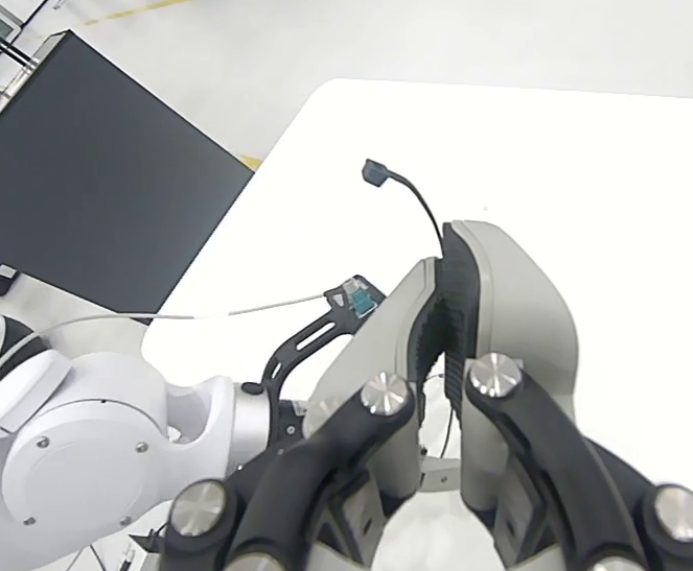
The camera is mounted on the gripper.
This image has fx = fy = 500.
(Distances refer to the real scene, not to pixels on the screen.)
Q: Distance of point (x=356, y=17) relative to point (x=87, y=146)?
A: Approximately 172.7 centimeters.
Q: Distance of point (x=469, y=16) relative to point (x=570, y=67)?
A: Approximately 71.3 centimeters.
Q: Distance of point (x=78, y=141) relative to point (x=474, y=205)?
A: Approximately 168.3 centimeters.
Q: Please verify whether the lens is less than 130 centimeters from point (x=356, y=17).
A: No.
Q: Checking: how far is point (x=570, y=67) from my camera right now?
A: Approximately 157.3 centimeters.
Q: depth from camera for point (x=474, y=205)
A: Approximately 58.4 centimeters.
